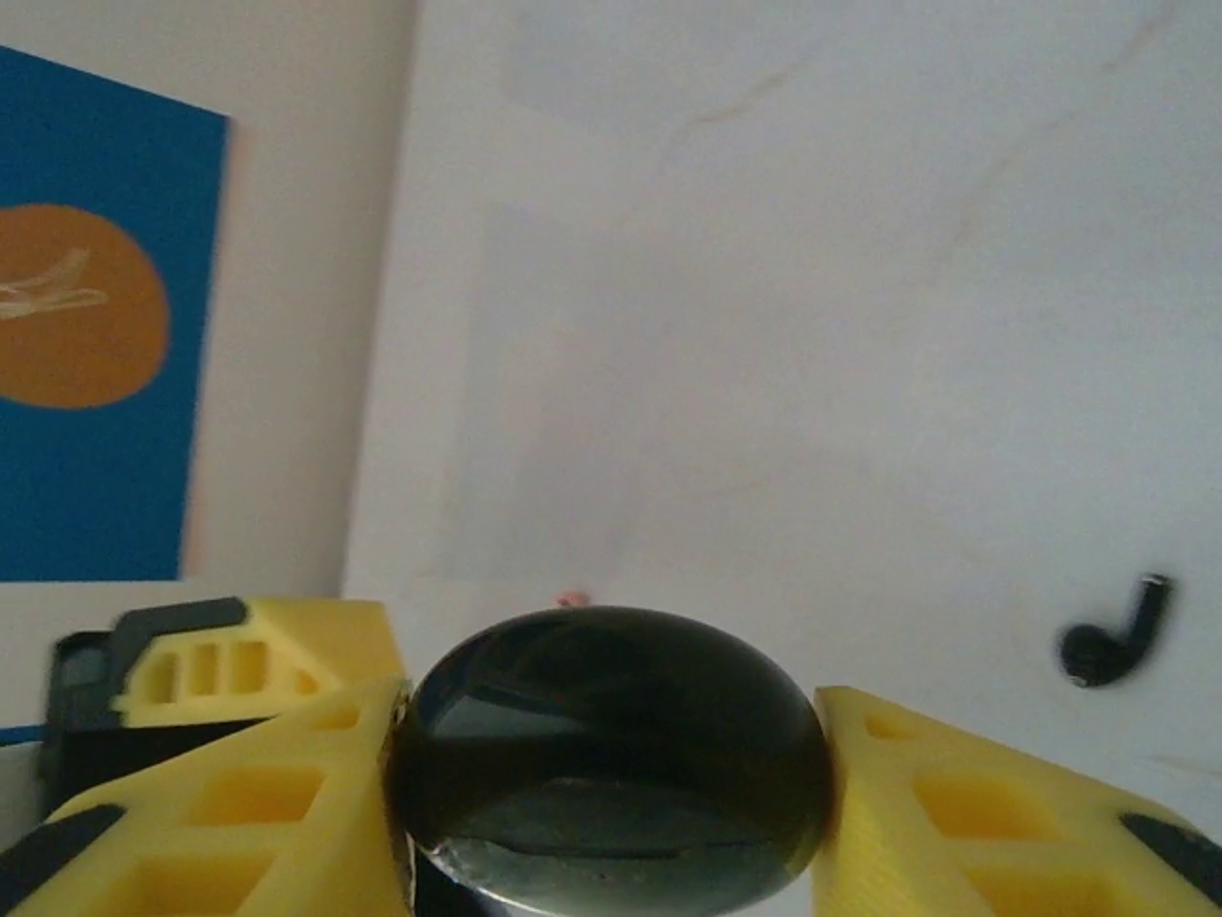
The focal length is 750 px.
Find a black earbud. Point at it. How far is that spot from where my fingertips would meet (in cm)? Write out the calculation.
Where the fingertips would meet: pixel (618, 726), depth ~ 9.4 cm
Black earbud: pixel (1096, 658), depth ~ 18.3 cm
Ahead = object depth - fingertip depth = 18.3 - 9.4 = 8.9 cm
Right of the fingertips ~ 11.9 cm
Down from the fingertips ~ 1.6 cm
Distance = sqrt(ahead**2 + right**2 + down**2) = sqrt(8.9**2 + 11.9**2 + 1.6**2) = 14.9 cm
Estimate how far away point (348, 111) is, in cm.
70.4
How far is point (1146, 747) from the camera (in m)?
0.175
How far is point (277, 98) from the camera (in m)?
0.667
